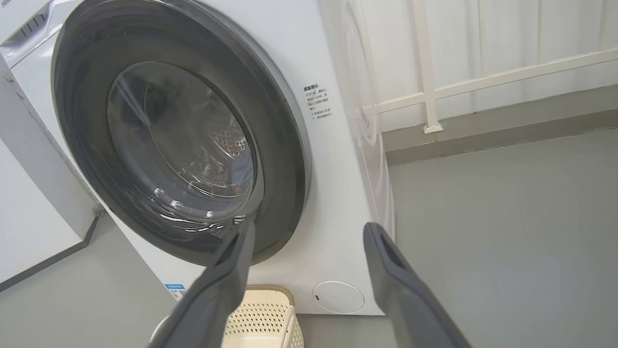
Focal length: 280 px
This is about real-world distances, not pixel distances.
<question>how far apart the spot at pixel (254, 81) and the spot at pixel (27, 138)
Reply in plain English.</question>
<answer>It's about 177.5 centimetres.</answer>
<question>Assess if the spot at pixel (113, 155) is at a larger distance from the camera than the spot at pixel (245, 83).</question>
<answer>Yes</answer>
<question>whether the spot at pixel (254, 81) is farther from the viewer than the spot at pixel (126, 206)</question>
<answer>No</answer>
<question>How much distance separates the camera from the spot at pixel (27, 138)? Reply in plain English.</question>
<answer>Close to 137.8 centimetres.</answer>
<question>Please report the distance between the lens and the spot at pixel (243, 114). Reply in plain English.</question>
<answer>The depth is 37.2 centimetres.</answer>
<question>Could you tell me how far apart the spot at pixel (243, 114) and the spot at pixel (126, 206) really are? Reply in plain English.</question>
<answer>Somewhere around 34.8 centimetres.</answer>
